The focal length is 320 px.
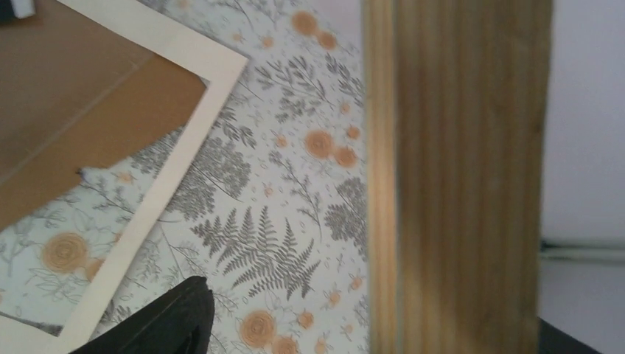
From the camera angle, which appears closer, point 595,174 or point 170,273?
point 170,273

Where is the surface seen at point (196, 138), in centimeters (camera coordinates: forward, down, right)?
(37.3, -4.9, -13.9)

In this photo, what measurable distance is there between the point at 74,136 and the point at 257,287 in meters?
0.258

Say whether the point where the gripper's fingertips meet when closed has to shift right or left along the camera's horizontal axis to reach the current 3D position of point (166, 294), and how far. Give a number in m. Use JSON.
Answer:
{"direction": "left", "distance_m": 0.037}

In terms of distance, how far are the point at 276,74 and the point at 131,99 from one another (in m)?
0.179

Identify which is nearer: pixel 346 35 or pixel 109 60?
pixel 109 60

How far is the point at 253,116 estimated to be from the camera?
1.330ft

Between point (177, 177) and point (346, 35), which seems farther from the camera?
point (346, 35)

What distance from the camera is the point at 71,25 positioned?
35.2 cm

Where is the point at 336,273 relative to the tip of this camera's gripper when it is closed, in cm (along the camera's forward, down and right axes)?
(30.5, 8.4, 2.7)

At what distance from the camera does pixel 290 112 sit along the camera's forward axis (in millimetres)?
422

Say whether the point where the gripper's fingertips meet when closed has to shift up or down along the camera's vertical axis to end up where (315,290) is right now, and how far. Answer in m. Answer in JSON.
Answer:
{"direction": "down", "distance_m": 0.102}

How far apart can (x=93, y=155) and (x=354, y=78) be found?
13.62 inches

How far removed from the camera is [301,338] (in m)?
0.373

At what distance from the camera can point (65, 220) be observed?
0.322 m

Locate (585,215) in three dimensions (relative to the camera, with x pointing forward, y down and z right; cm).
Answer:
(45.4, 5.2, 39.4)

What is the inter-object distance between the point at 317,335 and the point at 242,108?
0.294 m

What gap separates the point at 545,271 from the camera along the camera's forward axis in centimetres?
52.3

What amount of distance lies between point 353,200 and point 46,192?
0.343 m

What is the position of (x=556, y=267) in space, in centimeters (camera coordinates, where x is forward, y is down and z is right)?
(51.3, 14.3, 39.7)

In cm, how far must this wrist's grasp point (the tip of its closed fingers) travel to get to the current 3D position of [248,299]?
29.6

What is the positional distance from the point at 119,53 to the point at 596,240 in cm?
70.2

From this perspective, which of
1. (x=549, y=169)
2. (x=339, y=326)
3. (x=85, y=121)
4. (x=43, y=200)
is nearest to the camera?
(x=43, y=200)

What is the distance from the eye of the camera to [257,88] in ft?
1.360

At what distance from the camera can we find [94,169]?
33.8 cm

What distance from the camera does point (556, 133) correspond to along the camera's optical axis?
0.383 meters

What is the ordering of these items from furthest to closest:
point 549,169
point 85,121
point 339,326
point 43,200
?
point 549,169 > point 339,326 > point 85,121 > point 43,200
